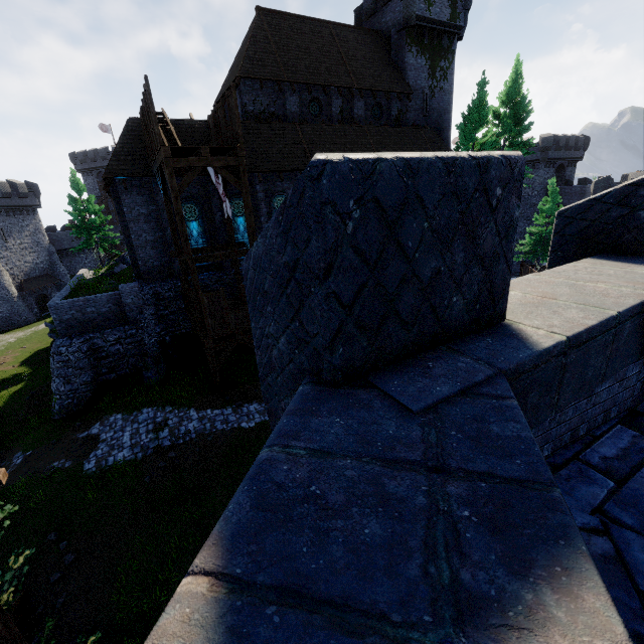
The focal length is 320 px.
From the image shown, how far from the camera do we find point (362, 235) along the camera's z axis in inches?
53.9

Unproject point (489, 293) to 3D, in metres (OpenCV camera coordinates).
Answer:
(1.00, -0.17, 1.93)

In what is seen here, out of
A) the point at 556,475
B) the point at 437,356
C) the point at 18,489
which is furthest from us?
the point at 18,489

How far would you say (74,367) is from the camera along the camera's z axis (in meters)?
17.1

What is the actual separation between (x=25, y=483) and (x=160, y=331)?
9.09 meters

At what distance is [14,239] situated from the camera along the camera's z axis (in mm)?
41375

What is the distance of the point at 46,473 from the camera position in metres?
12.4

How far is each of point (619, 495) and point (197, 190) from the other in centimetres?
2189

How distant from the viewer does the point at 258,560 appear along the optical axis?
2.68 feet

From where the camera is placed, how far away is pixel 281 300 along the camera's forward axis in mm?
1793

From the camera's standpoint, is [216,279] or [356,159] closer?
[356,159]

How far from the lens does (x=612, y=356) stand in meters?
2.22

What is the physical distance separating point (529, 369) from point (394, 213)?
108cm

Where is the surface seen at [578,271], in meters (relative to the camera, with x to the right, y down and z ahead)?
(2.45, -0.49, 3.08)

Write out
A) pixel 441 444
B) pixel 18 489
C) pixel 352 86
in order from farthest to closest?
1. pixel 352 86
2. pixel 18 489
3. pixel 441 444

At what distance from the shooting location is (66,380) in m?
17.0

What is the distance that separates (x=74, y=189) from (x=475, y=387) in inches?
1616

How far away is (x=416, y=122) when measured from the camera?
2950cm

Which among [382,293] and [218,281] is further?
[218,281]

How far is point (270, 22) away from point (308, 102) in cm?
606

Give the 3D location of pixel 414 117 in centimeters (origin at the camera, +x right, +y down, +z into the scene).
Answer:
(836, -1860, 2925)

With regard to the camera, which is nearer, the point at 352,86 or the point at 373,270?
the point at 373,270

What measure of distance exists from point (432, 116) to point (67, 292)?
32850 millimetres
